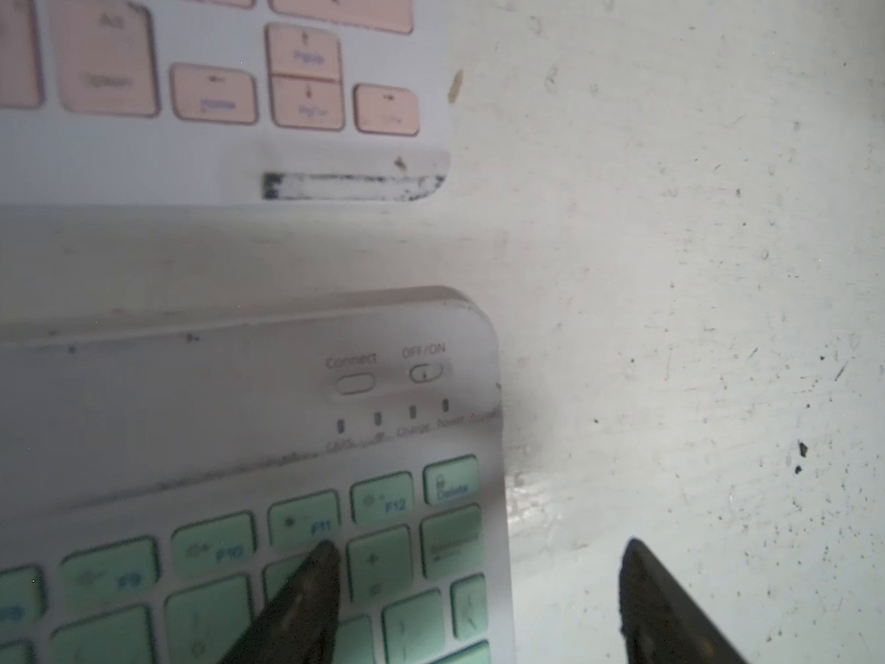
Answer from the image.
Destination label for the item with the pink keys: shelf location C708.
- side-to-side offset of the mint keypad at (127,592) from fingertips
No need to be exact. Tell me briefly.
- From here, 2 inches to the left.
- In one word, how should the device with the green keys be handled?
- Gently.
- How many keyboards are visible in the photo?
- There are two keyboards visible.
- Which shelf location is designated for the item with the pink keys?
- Shelf location C708.
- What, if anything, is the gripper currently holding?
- Nothing is being held.
